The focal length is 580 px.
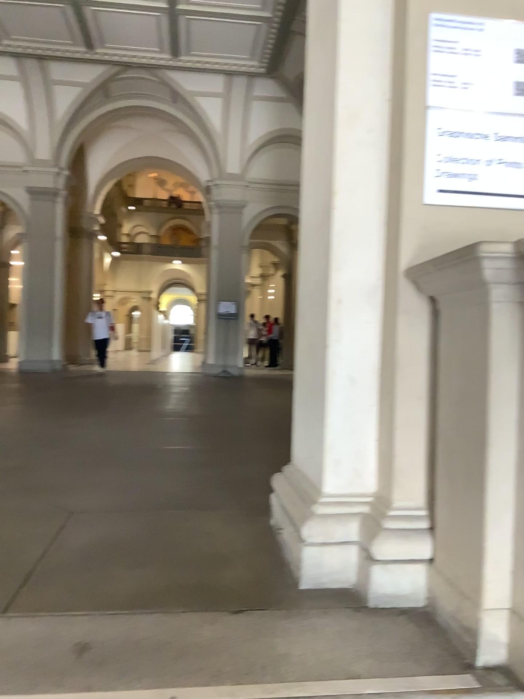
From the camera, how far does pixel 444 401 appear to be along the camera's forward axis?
1573mm

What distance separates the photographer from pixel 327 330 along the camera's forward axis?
76.7 inches

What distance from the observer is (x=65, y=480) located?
3104mm

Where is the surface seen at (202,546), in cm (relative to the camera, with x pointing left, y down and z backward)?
(22, 76, -218)

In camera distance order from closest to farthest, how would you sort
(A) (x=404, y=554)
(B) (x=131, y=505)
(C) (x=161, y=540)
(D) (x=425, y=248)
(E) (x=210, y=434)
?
(A) (x=404, y=554)
(D) (x=425, y=248)
(C) (x=161, y=540)
(B) (x=131, y=505)
(E) (x=210, y=434)

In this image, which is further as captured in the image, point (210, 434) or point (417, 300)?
point (210, 434)

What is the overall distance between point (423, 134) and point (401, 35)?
405mm

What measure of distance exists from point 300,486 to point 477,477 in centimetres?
79

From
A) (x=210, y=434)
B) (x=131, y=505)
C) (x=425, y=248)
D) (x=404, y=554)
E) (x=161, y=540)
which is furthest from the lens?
(x=210, y=434)

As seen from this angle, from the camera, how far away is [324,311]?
1956 millimetres

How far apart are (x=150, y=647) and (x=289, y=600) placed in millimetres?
475

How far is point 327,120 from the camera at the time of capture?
196 cm

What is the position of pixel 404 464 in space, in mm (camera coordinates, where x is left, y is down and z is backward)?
(-459, 393, -1873)

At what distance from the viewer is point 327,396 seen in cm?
194

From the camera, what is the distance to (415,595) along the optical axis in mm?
1705

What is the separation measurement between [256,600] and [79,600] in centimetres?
52

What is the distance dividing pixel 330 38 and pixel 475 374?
1223 mm

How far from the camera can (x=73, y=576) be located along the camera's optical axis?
6.12 feet

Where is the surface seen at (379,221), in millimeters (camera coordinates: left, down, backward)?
(-399, -406, -1965)

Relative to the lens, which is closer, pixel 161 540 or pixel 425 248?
pixel 425 248

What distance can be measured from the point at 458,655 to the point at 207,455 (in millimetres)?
2584

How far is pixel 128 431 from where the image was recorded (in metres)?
4.68
